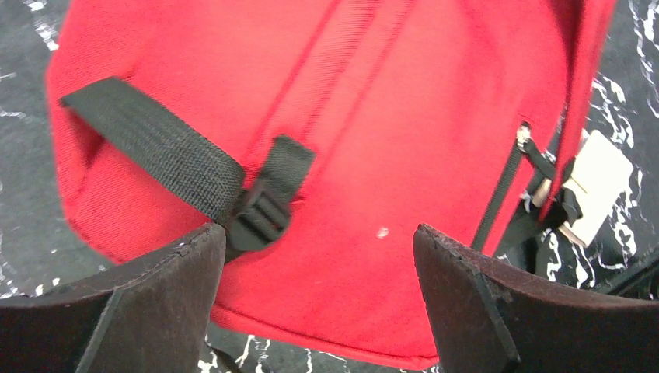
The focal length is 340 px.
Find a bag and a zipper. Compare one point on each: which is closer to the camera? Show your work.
Bag: pixel (360, 104), depth ≈ 21.5 cm
Zipper: pixel (522, 139), depth ≈ 24.7 cm
Comparison: 21.5 < 24.7
Answer: bag
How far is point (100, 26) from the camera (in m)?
0.18
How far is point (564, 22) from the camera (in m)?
0.25
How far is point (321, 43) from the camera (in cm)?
20.2
